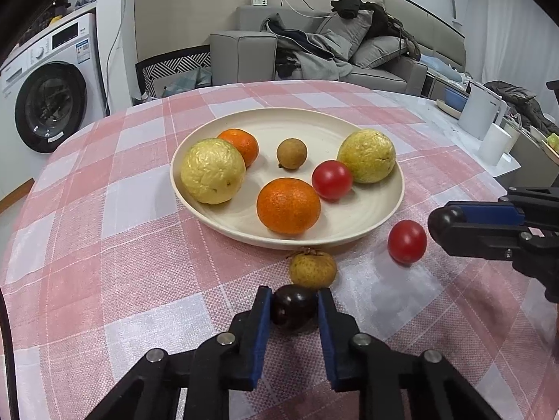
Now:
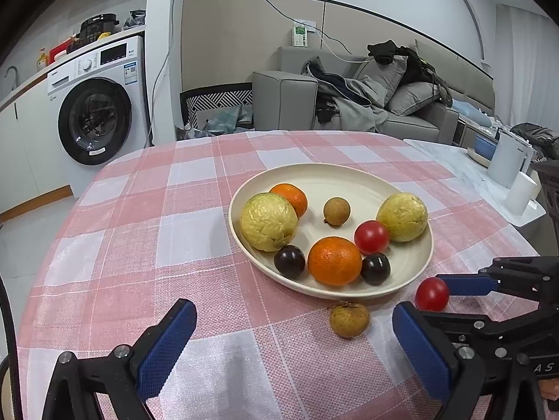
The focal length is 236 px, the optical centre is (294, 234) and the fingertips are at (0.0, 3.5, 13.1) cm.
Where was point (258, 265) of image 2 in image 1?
[203, 220]
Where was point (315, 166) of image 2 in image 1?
[268, 111]
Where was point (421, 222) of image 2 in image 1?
[388, 159]
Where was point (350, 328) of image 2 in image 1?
[314, 280]
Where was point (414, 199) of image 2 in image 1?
[379, 135]
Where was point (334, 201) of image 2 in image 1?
[288, 142]
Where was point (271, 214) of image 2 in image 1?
[210, 161]
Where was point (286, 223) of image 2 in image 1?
[228, 169]
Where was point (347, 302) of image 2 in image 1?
[310, 249]
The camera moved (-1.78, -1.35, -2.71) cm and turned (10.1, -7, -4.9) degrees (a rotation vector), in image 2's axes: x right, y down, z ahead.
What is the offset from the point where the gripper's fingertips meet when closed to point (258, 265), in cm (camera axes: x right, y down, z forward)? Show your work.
In image 1: (203, 220)
Lens distortion: too large to triangulate
Depth by eye ≈ 19.2 cm
Right of the camera = (x − centre x) × depth / focal length = (258 − 294) × 19.2 / 236 = -2.9 cm
Down from the camera = (y − centre y) × depth / focal length = (265 − 234) × 19.2 / 236 = 2.5 cm
From the fingertips = (right, down, depth) − fingertips = (-2.9, 2.5, 19.2) − (0.0, 3.5, 13.1) = (-2.9, -1.0, 6.1) cm
Between the fingers? no
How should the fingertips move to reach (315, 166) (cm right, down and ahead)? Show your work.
In image 1: (268, 111)
Lens distortion: too large to triangulate
Depth by eye ≈ 34.1 cm
Right of the camera ≈ 3.1 cm
Down from the camera ≈ -10.1 cm
From the fingertips = (right, down, depth) − fingertips = (3.1, -10.1, 34.1) − (0.0, 3.5, 13.1) = (3.1, -13.6, 21.0) cm
Between the fingers? no
